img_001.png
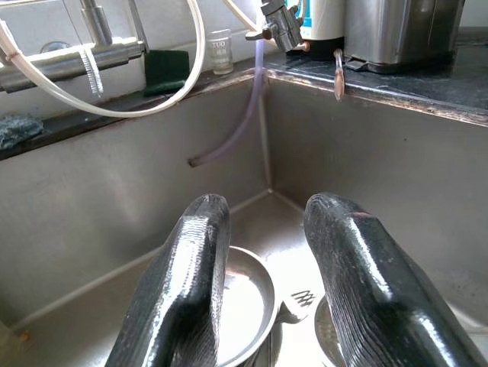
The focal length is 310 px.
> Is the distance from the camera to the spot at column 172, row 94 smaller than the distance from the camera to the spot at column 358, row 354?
no
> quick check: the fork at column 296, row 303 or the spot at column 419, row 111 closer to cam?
the spot at column 419, row 111
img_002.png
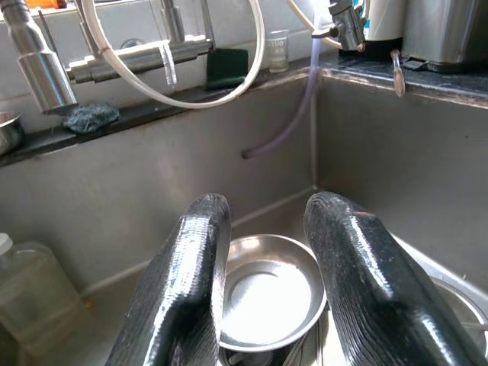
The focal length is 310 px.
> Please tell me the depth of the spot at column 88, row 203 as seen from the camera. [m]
0.41 m
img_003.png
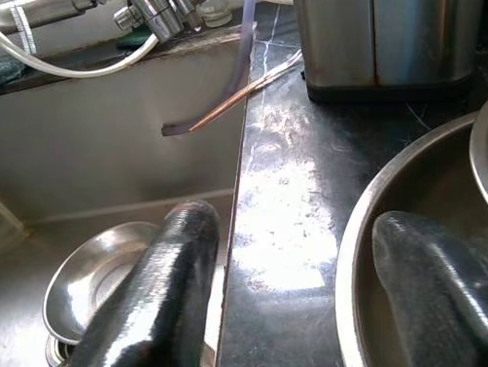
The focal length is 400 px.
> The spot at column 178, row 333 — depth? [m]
0.06 m
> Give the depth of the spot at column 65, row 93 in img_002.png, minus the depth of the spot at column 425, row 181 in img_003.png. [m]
0.03 m
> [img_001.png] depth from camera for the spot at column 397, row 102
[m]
0.31 m
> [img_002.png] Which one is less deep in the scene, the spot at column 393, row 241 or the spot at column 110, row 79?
the spot at column 393, row 241
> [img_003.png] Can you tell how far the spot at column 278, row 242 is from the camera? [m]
0.19 m
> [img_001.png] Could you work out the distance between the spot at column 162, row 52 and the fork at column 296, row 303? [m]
0.39 m
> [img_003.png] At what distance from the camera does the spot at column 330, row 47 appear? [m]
0.24 m
